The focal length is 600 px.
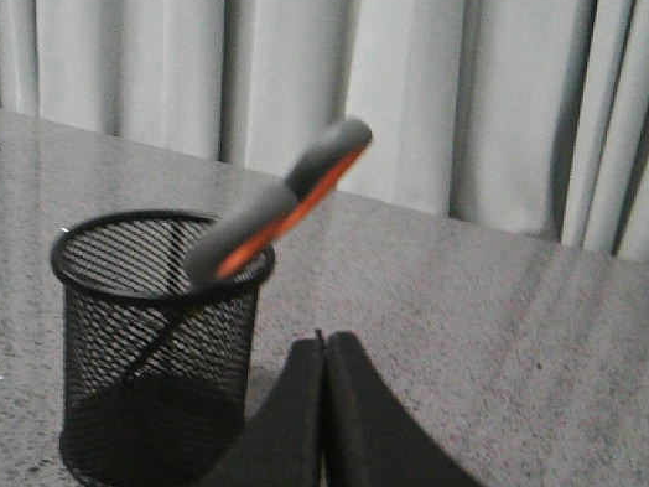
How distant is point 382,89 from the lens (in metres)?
0.65

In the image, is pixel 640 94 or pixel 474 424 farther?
pixel 640 94

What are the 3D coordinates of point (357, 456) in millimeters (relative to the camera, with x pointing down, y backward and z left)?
(26, -75, -4)

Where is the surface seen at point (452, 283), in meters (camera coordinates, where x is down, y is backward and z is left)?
(0.032, -0.501, -0.106)

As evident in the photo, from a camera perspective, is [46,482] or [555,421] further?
[555,421]

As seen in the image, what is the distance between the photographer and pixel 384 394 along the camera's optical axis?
9.0cm

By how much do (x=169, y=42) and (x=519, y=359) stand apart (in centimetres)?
53.1

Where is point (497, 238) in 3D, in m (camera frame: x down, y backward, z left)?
(-0.005, -0.607, -0.173)

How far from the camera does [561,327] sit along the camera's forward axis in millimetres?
451

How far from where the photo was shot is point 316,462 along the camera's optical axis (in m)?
0.07

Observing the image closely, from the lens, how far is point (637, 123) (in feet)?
1.89

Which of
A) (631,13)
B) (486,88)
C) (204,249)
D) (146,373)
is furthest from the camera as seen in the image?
(486,88)

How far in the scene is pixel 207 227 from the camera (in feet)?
0.99

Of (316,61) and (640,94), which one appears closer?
(640,94)

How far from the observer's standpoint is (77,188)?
0.60m

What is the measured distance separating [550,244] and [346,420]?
0.57 meters

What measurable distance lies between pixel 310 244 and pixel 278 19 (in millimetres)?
275

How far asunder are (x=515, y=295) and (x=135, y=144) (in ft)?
1.66

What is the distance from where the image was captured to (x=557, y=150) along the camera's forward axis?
2.117ft

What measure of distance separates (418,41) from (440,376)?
1.213ft

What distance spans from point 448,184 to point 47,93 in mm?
541

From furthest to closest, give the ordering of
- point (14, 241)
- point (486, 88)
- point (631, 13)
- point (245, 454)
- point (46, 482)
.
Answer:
1. point (486, 88)
2. point (631, 13)
3. point (14, 241)
4. point (46, 482)
5. point (245, 454)

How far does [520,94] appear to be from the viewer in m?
0.63
